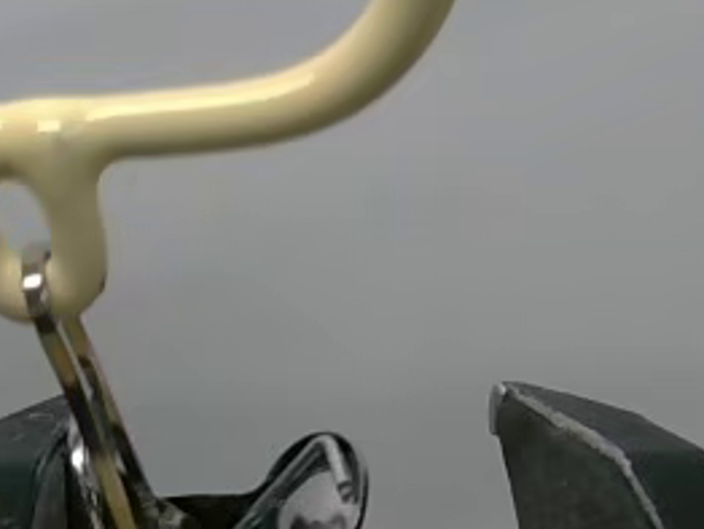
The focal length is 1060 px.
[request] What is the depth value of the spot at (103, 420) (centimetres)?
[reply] 9.6 centimetres
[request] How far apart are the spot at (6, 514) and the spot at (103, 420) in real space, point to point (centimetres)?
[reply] 2.3 centimetres
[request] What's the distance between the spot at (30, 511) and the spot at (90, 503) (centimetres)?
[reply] 1.8 centimetres
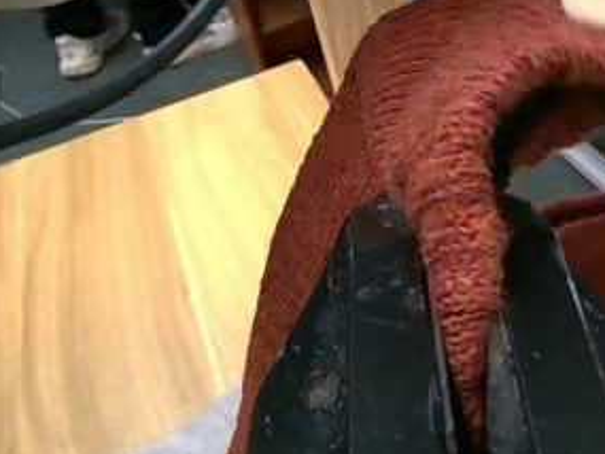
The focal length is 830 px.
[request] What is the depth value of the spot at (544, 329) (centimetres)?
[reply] 6.7 centimetres
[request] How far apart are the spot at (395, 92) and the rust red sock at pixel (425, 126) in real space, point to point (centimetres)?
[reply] 1.2 centimetres
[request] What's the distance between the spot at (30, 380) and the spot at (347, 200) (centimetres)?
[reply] 30.3 centimetres
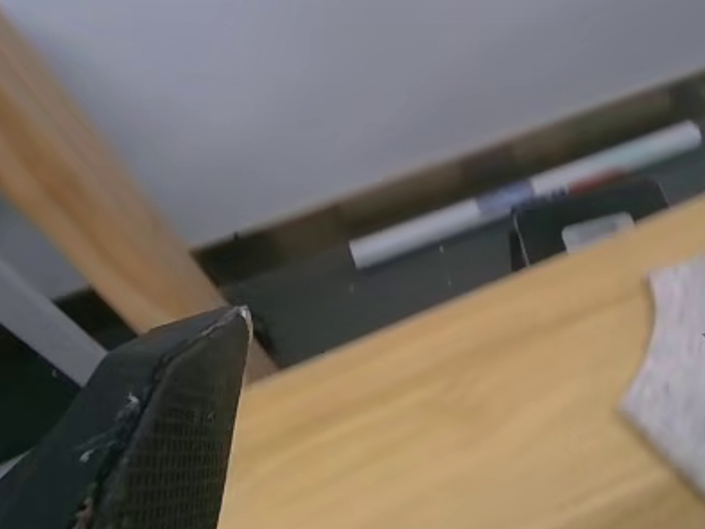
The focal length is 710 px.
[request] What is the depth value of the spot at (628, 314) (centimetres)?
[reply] 27.0 centimetres
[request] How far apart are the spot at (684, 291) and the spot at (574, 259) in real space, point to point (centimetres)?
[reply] 5.0 centimetres
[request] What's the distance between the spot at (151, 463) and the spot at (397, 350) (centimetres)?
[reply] 23.0 centimetres
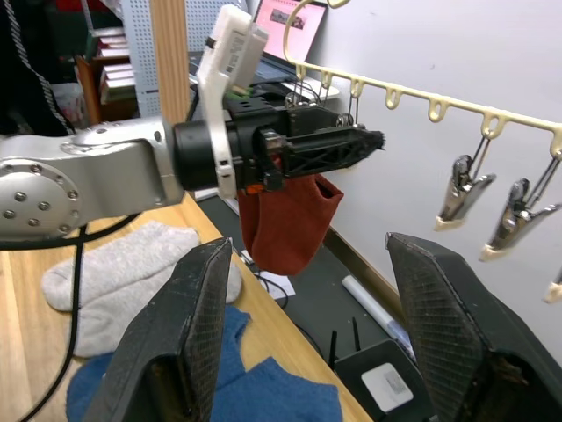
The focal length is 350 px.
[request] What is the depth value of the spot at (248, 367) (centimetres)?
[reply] 32.4 centimetres
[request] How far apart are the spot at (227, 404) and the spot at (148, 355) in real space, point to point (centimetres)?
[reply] 27.6 centimetres
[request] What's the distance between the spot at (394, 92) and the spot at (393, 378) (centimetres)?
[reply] 93.6 centimetres
